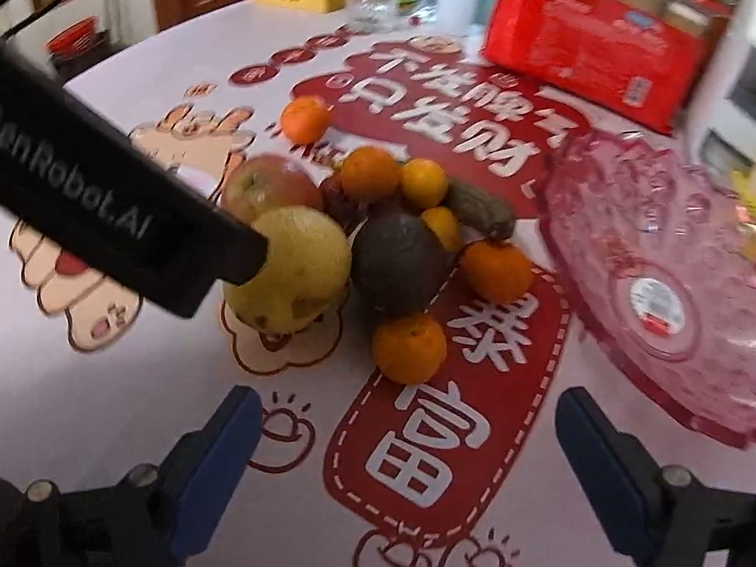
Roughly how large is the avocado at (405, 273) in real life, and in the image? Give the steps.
True size ≈ 5.6 cm
Edges: (362, 226), (431, 301)
Apparent size = √((431 − 362)² + (301 − 226)²) = 102 px
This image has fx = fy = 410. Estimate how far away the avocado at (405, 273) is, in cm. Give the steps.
Distance from the camera = focal length × true size ÷ apparent size = 410 × 5.6 ÷ 102 = 22.5 cm
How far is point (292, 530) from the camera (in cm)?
17.1
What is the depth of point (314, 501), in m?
0.182
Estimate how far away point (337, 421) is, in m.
0.210
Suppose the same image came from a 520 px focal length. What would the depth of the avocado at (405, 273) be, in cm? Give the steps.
Distance from the camera = focal length × true size ÷ apparent size = 520 × 5.6 ÷ 102 = 28.5 cm
